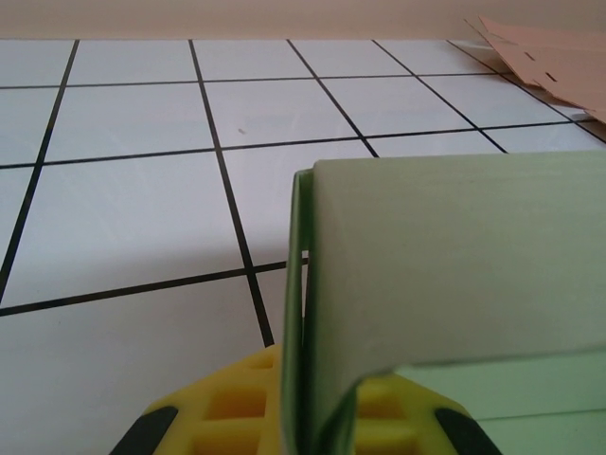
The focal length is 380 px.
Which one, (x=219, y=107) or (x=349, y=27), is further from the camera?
(x=349, y=27)

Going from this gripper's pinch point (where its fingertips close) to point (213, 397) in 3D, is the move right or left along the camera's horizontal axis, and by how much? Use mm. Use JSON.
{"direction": "left", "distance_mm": 17}

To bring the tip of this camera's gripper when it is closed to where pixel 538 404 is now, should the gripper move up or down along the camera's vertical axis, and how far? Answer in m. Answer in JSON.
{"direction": "down", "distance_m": 0.024}

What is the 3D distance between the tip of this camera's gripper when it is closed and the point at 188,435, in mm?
42

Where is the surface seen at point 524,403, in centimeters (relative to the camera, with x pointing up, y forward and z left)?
(-5.7, 12.2, -7.3)

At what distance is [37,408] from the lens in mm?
120

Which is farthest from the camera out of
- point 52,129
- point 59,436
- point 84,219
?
point 52,129

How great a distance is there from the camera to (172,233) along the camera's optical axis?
0.592ft

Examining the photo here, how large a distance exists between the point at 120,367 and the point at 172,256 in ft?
0.175

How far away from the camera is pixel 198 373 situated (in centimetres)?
13.3

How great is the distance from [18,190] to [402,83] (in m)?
0.302

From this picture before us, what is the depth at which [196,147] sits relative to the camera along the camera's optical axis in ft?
0.769

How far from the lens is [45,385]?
125mm

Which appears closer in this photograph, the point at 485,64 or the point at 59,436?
the point at 59,436

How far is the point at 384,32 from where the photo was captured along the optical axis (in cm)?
45.4

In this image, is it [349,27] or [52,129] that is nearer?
[52,129]

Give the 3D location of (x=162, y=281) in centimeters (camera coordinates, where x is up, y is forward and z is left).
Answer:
(-2.2, 16.0, 6.0)

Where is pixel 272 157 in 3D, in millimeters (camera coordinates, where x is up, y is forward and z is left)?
(45, 235, 18)

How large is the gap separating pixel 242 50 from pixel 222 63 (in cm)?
3.7

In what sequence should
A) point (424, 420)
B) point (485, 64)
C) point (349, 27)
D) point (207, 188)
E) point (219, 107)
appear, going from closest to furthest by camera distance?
point (424, 420) → point (207, 188) → point (219, 107) → point (485, 64) → point (349, 27)

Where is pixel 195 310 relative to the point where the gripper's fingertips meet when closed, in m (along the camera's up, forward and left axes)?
(0.001, 0.058, 0.044)

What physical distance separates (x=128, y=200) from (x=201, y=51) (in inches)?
8.43

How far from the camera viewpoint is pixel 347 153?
0.809ft

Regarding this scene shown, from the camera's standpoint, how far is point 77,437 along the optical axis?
0.115 meters

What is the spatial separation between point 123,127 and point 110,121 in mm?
12

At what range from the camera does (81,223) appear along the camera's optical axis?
7.06 inches

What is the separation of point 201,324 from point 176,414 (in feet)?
0.289
